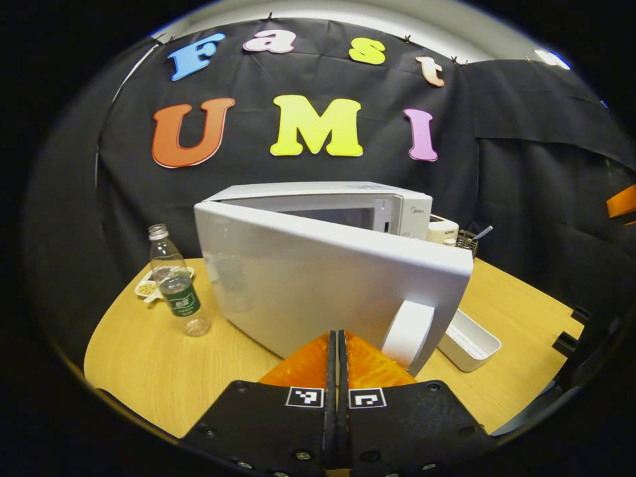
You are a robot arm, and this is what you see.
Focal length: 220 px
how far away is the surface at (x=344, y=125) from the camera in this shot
70.0 cm or so.
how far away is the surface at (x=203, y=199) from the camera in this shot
62.2 cm or so.
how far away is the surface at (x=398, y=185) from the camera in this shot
79.6 cm or so.
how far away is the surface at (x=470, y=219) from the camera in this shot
92.4 cm or so.
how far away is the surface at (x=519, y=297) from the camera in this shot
33.7 cm or so.
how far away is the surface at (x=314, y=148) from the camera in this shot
69.9 cm or so.
